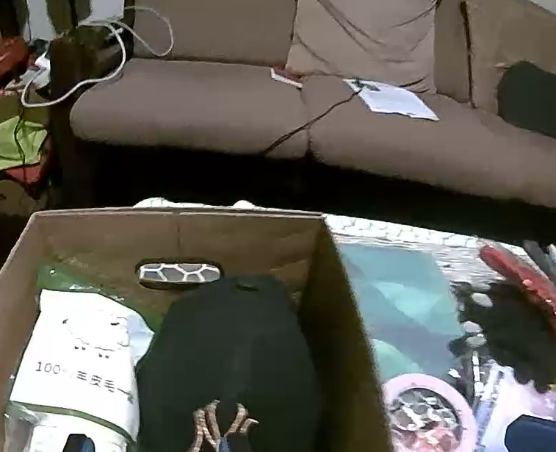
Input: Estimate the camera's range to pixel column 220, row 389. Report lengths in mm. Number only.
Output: 294
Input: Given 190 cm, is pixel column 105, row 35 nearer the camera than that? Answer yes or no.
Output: Yes
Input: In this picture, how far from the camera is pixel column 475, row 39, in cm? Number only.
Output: 146.0
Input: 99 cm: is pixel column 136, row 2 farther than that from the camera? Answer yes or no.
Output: Yes
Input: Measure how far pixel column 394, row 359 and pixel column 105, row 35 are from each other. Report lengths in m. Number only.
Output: 1.168
